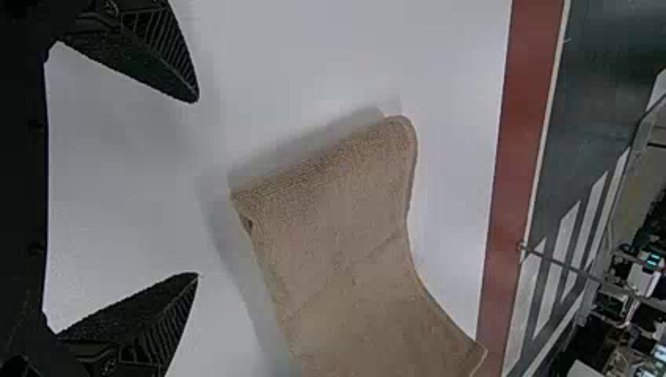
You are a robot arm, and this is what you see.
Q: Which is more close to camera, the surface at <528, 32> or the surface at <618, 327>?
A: The nearer one is the surface at <528, 32>.
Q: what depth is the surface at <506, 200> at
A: Roughly 283.1 cm from the viewpoint.
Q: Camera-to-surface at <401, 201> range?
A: Looks like 36.0 cm.
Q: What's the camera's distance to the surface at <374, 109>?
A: Estimated at 31.5 cm.
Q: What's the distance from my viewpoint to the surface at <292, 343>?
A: It's 32.7 cm away.
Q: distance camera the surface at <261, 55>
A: I'd estimate 23.1 cm.
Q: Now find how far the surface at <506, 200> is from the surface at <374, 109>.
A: Approximately 289.0 cm.
